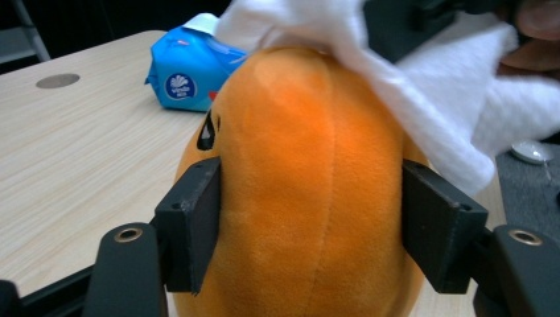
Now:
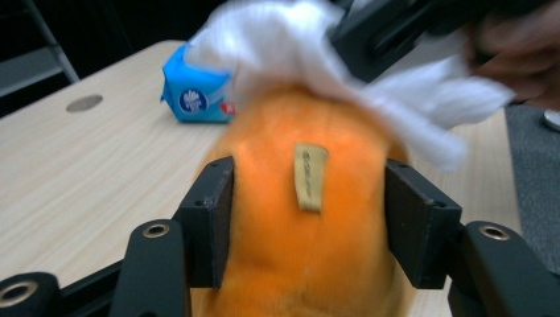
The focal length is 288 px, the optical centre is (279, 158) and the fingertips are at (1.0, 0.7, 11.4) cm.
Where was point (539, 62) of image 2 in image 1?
[556, 59]
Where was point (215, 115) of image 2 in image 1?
[203, 103]
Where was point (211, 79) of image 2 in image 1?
[203, 65]
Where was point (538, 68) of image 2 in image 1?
[555, 65]
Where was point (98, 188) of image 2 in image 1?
[65, 168]
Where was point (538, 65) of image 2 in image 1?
[555, 62]
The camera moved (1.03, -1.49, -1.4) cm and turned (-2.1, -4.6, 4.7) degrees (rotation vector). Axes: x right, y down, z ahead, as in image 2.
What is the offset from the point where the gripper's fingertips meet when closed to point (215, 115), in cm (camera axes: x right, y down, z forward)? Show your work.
Match in image 1: (203, 103)
Lens distortion: small
Corrected for the turn = (203, 103) rotated by (2.1, 4.6, -4.7) degrees = (222, 99)
Shift in y = 99 - 115 = -16 px
Pixels from centre = 99 - 158 = -59 px
Depth = (focal length * move down - pixels from centre * move ahead) / shift = (288 * (-1.49) - (-59) * (-1.4)) / (-16) = (-429.12 - 82.6) / (-16) = -511.72 / (-16) = 32.0 cm
Right of the camera = (x - centre x) * depth / focal length = (215 - 279) * 32.0 / 288 = -7.1 cm
Down from the camera = (y - centre y) * depth / focal length = (115 - 158) * 32.0 / 288 = -4.8 cm
From the fingertips = (right, down, depth) - fingertips = (-7.1, -4.8, 32.0) - (1.0, 0.7, 11.4) = (-8.1, -5.5, 20.6) cm
Would closing now pinch that exact spot? no
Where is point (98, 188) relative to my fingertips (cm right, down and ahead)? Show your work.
Match in image 1: (65, 168)
Lens distortion: small
Corrected for the turn = (65, 168) rotated by (2.1, 4.6, -4.7) degrees = (100, 173)
Shift in y = 173 - 188 = -15 px
Pixels from centre = 173 - 158 = 15 px
Depth = (focal length * move down - pixels from centre * move ahead) / shift = (288 * (-1.49) - 15 * (-1.4)) / (-15) = (-429.12 - (-21)) / (-15) = -408.12 / (-15) = 27.2 cm
Right of the camera ~ -17.3 cm
Down from the camera ~ 2.8 cm
From the fingertips = (right, down, depth) - fingertips = (-17.3, 2.8, 27.2) - (1.0, 0.7, 11.4) = (-18.3, 2.1, 15.8) cm
Would closing now pinch that exact spot? no
